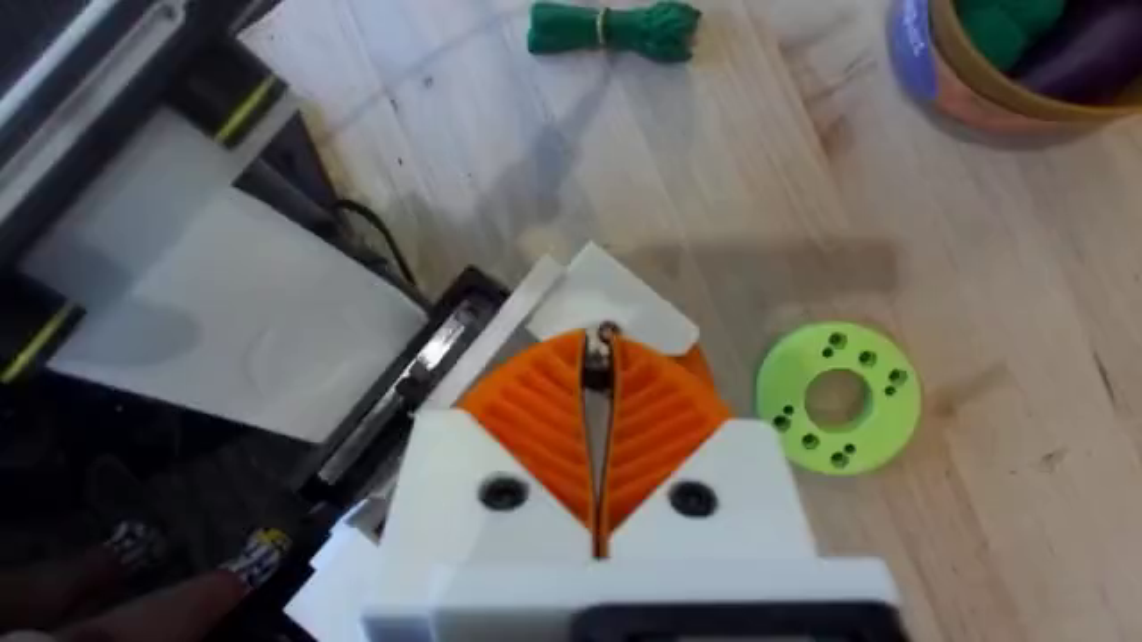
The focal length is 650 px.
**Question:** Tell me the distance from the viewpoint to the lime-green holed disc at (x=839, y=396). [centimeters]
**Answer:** It's about 38.8 centimeters away.

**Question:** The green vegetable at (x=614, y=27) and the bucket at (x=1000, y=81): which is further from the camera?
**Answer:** The green vegetable, by depth.

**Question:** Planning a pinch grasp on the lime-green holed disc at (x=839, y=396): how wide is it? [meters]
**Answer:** Looks like 0.089 meters.

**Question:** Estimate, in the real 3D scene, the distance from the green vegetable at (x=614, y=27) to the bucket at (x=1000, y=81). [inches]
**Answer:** It's about 7.8 inches.

